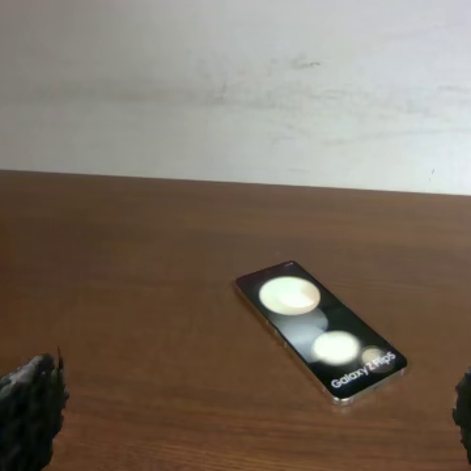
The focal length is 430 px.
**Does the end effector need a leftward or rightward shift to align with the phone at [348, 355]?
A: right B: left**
A

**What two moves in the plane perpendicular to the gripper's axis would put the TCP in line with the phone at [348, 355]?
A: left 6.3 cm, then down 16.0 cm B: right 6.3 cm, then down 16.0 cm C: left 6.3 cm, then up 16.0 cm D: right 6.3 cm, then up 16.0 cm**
B

